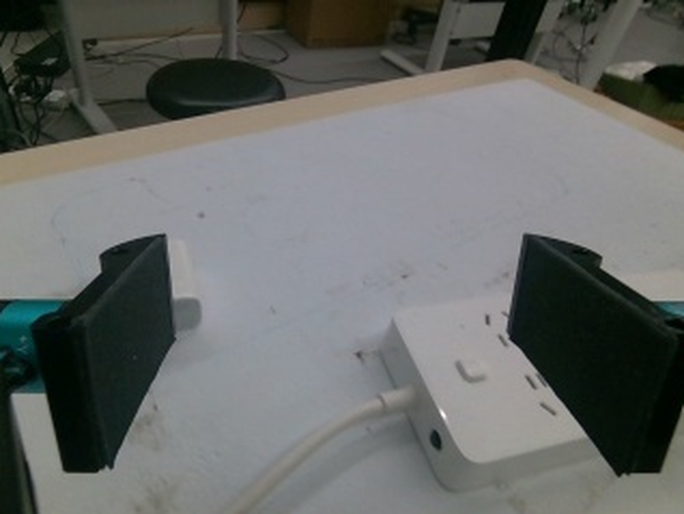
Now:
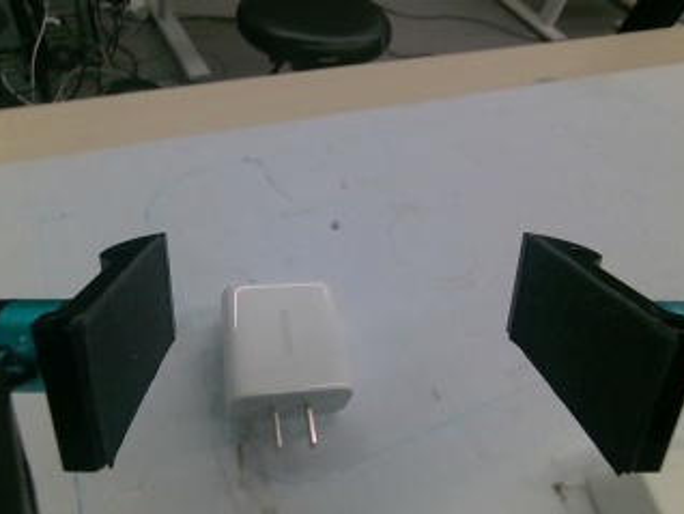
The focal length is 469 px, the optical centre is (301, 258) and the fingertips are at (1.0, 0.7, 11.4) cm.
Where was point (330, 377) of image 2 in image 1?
[181, 291]
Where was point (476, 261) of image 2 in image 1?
[308, 227]
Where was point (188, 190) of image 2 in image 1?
[85, 203]
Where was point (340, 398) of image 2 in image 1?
[193, 310]
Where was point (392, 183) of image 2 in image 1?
[247, 184]
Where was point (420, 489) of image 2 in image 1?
[258, 365]
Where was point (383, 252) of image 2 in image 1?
[238, 228]
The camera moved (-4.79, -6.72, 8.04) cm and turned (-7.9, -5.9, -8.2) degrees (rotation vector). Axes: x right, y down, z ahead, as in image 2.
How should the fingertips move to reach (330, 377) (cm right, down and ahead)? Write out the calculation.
Same point in image 1: (181, 291)
Lens distortion: small
Corrected for the turn = (181, 291) rotated by (7.9, 5.9, 8.2) degrees = (232, 213)
Shift in y = 213 - 377 = -164 px
Pixels from centre = 213 - 258 = -45 px
Depth = (focal length · move down - pixels from centre · move ahead) / shift = (469 · (-6.72) - (-45) · 8.04) / (-164) = (-3151.68 - (-361.8)) / (-164) = -2789.88 / (-164) = 17.0 cm
Right of the camera = (x - centre x) · depth / focal length = (330 - 301) · 17.0 / 469 = 1.1 cm
Down from the camera = (y - centre y) · depth / focal length = (377 - 258) · 17.0 / 469 = 4.3 cm
Offset = (right, down, depth) - fingertips = (1.1, 4.3, 17.0) - (1.0, 0.7, 11.4) = (0.1, 3.6, 5.6) cm
If I closed now, would that point be between the fingertips? no
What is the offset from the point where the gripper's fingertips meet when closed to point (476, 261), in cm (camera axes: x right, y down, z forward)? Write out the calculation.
Same point in image 1: (308, 227)
Lens distortion: small
Corrected for the turn = (308, 227) rotated by (7.9, 5.9, 8.2) degrees = (366, 166)
Shift in x = 366 - 476 = -110 px
Pixels from centre = 366 - 301 = 65 px
Depth = (focal length · move right - pixels from centre · move ahead) / shift = (469 · (-4.79) - 65 · 8.04) / (-110) = (-2246.51 - 522.6) / (-110) = -2769.11 / (-110) = 25.2 cm
Right of the camera = (x - centre x) · depth / focal length = (476 - 301) · 25.2 / 469 = 9.4 cm
Down from the camera = (y - centre y) · depth / focal length = (261 - 258) · 25.2 / 469 = 0.2 cm
Offset = (right, down, depth) - fingertips = (9.4, 0.2, 25.2) - (1.0, 0.7, 11.4) = (8.4, -0.5, 13.8) cm
If I closed now, would that point be between the fingertips? no
